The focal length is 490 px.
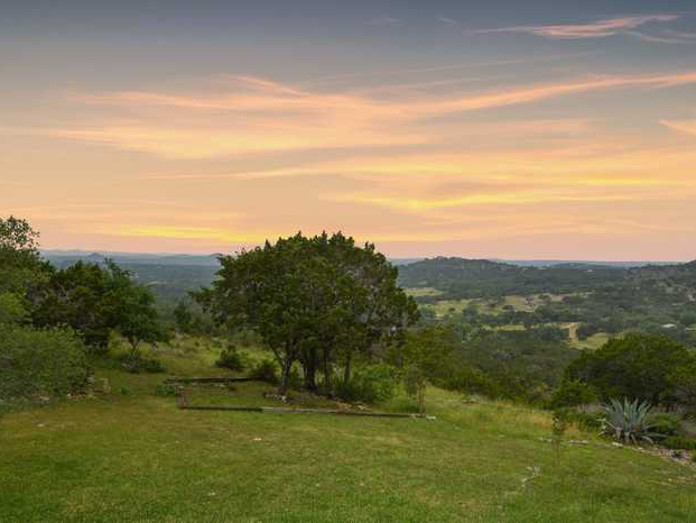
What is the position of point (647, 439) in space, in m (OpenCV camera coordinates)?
(16.15, 9.62, 26.90)

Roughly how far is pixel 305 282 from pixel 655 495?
21.6m

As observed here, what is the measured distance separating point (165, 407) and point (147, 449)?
8683mm

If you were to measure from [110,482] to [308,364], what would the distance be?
21793 mm

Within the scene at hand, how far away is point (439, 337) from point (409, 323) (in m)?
4.01

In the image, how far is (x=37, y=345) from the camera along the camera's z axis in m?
14.5

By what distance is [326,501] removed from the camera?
1384 cm

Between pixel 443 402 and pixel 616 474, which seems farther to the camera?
pixel 443 402

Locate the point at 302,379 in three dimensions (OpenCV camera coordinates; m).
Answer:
(-3.57, 9.15, 37.66)

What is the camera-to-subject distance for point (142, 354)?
137 feet

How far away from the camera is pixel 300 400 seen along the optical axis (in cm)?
3217

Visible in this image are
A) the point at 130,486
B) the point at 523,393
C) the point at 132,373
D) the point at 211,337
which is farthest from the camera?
the point at 211,337

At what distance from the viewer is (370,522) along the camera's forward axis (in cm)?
1241

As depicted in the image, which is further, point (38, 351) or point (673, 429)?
point (673, 429)

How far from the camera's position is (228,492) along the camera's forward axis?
14258 millimetres

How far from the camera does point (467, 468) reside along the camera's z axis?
18.4 meters

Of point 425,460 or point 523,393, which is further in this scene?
point 523,393

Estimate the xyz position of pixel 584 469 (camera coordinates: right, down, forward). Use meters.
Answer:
(9.26, 8.17, 19.46)

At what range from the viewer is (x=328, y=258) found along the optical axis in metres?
35.6

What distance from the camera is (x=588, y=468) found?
64.8 feet

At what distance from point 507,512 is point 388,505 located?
11.0 feet

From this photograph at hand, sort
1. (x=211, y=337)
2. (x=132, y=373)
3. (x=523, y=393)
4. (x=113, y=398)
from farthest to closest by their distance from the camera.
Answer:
(x=211, y=337) → (x=523, y=393) → (x=132, y=373) → (x=113, y=398)

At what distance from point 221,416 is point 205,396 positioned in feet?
19.6
